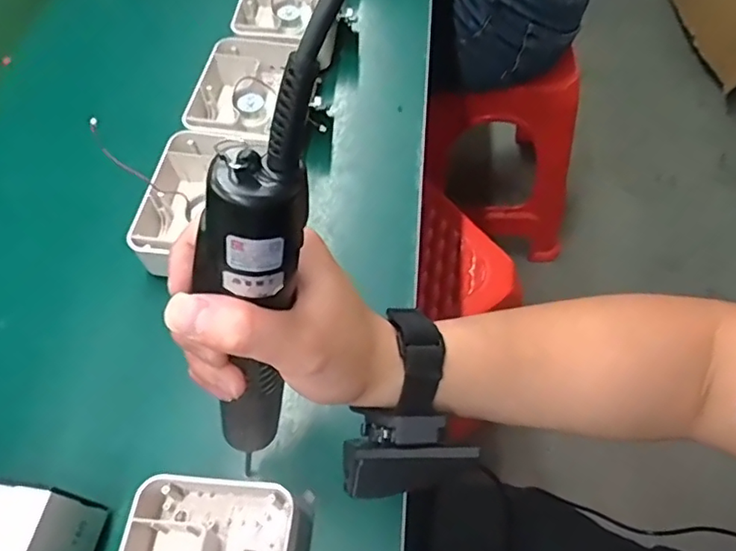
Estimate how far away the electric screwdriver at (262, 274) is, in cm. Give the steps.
Edge pixels: (266, 154), (227, 443)
Real span across the line of sight ≈ 14.0 cm
Span in pixels = √((266 - 227)² + (443 - 154)²) = 292 px
Focal length ≈ 570 px
Distance from the camera = focal length · real span / span in pixels = 570 · 14.0 / 292 = 27.3 cm
